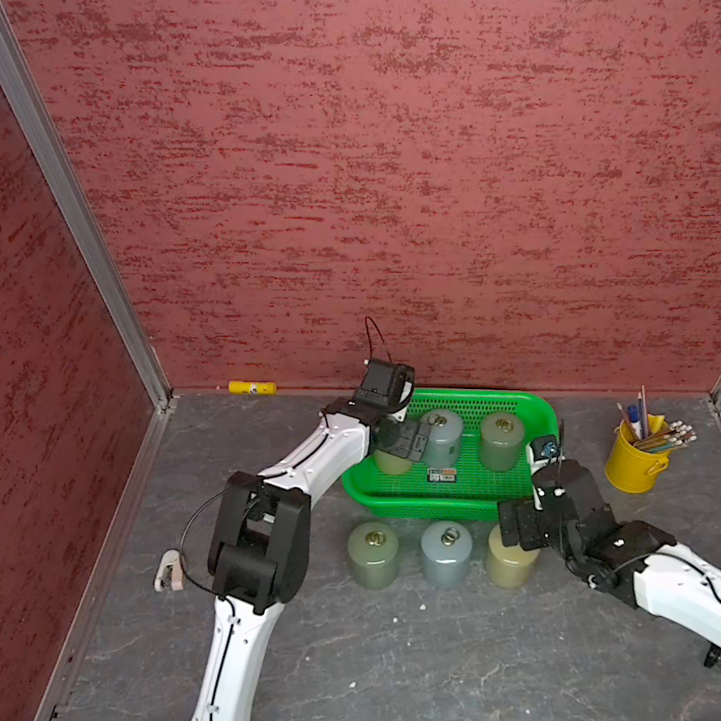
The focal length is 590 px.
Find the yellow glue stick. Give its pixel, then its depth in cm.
(256, 387), 124.6 cm
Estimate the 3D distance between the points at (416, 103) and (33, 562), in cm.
86.3
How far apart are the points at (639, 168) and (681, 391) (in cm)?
52.8
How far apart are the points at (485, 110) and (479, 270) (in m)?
0.265
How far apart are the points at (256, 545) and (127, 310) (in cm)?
67.7
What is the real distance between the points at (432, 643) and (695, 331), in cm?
78.5
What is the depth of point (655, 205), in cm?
94.4
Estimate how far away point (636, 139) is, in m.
0.867
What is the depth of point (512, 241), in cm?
99.3
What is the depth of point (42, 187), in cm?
88.7
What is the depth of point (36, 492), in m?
0.867
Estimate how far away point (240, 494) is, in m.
0.621
